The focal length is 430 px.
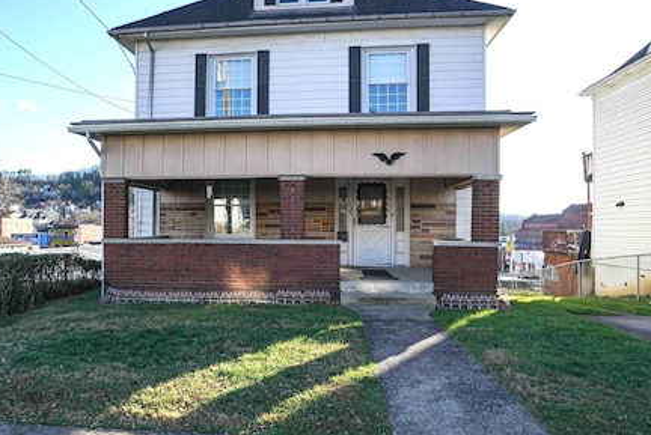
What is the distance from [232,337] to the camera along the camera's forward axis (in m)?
5.58

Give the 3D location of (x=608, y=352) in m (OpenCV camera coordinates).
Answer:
(3.28, 1.58, 5.44)

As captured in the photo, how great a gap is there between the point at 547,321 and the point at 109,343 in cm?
632

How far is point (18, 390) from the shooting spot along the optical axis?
12.5ft

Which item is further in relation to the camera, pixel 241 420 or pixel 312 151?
pixel 312 151

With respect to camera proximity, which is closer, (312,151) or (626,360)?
(626,360)

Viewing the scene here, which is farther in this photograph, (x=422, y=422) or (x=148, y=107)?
(x=148, y=107)

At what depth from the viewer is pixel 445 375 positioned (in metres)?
4.65

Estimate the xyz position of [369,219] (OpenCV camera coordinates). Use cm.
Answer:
(103, 1, 1060)

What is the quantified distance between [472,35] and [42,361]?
10456 mm

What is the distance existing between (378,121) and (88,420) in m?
6.02

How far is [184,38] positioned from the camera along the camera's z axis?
34.4 feet

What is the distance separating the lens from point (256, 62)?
10441 mm

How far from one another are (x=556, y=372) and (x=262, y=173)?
5.27m

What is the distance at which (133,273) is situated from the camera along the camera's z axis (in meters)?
8.00

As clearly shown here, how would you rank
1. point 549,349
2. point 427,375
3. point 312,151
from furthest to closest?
1. point 312,151
2. point 549,349
3. point 427,375

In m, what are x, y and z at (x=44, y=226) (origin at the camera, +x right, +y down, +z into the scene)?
(-50.90, 1.55, 74.21)

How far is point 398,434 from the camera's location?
3.36 metres

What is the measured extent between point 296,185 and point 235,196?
330 centimetres

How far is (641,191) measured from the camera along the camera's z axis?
13474 millimetres

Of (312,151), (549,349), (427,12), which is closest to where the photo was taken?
(549,349)

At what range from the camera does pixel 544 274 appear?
60.4 feet

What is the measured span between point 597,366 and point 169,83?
399 inches
